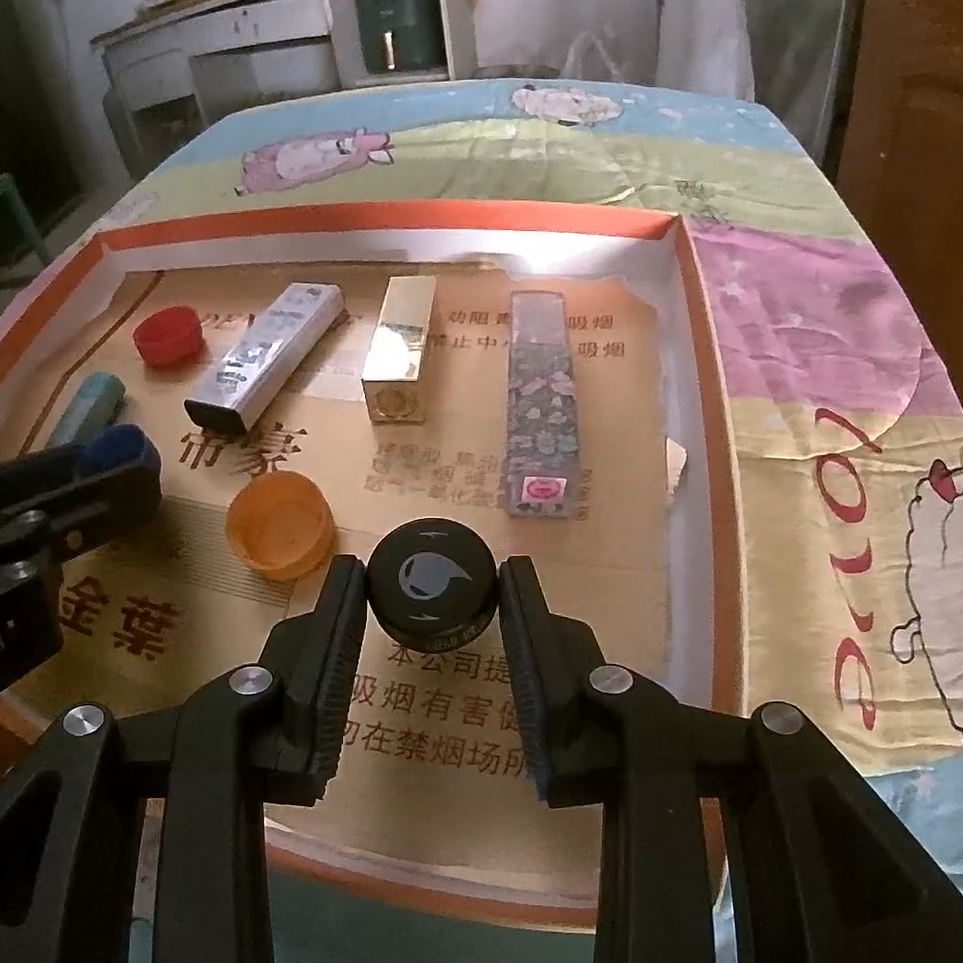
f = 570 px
If the gripper were directly over the orange cap located at (278,523) but should be over the black cap located at (432,585), which way should it shift to correct the error, right or left?
=> right
If the orange cap located at (278,523) and the black cap located at (432,585) were accidentally swapped, on which side of the orange cap located at (278,523) would the black cap located at (432,585) then be, right or left?
=> left
